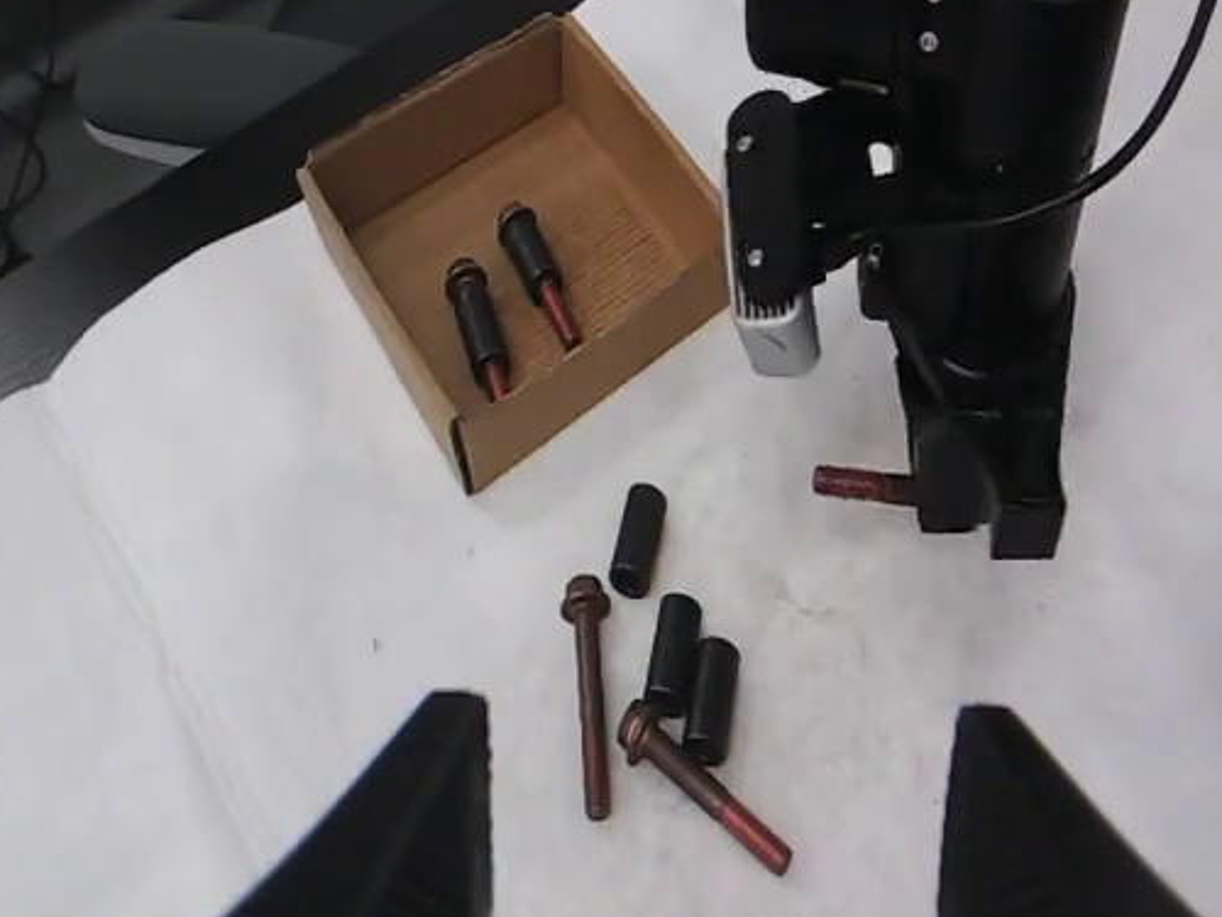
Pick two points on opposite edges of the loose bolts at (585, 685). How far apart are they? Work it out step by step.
True span ≈ 8.0 cm
Endpoints: (585, 575), (585, 813)
Span in pixels = 813 − 575 = 238 px
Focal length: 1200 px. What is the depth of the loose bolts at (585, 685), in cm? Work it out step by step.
Depth = focal length × true span ÷ span in pixels = 1200 × 8.0 ÷ 238 = 40.3 cm
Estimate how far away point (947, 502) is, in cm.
34.9
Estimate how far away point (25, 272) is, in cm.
52.5
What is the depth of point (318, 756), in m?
0.394
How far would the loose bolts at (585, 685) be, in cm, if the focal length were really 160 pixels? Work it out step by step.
Depth = focal length × true span ÷ span in pixels = 160 × 8.0 ÷ 238 = 5.4 cm
